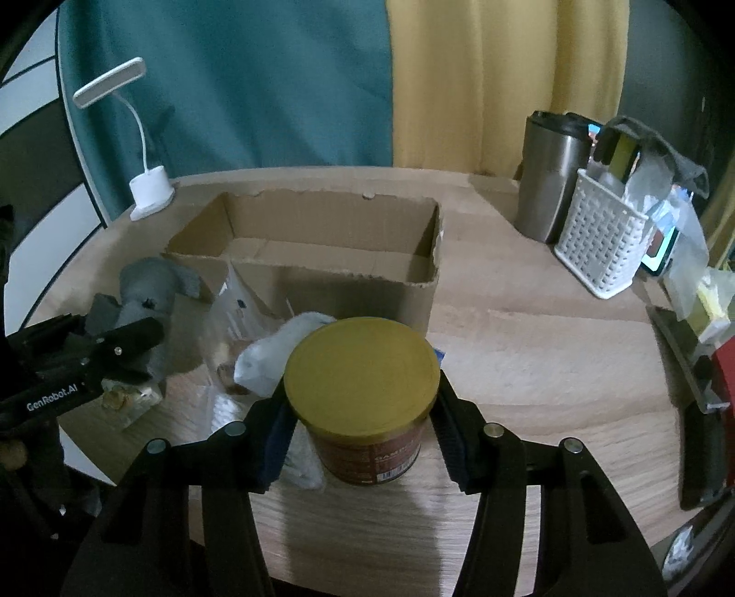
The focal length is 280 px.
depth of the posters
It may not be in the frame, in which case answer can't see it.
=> can't see it
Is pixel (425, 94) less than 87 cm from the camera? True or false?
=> True
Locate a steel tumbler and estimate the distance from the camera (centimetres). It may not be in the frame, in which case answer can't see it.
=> (551, 173), 24.8 cm
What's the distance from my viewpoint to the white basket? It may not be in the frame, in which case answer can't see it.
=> Around 21.4 cm
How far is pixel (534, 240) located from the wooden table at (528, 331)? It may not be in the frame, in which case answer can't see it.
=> Around 15.9 cm
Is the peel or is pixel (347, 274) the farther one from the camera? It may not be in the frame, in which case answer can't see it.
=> can't see it
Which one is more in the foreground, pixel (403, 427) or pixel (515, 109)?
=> Pixel (403, 427)
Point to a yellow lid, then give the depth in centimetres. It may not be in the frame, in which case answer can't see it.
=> (360, 376), 9.5 cm
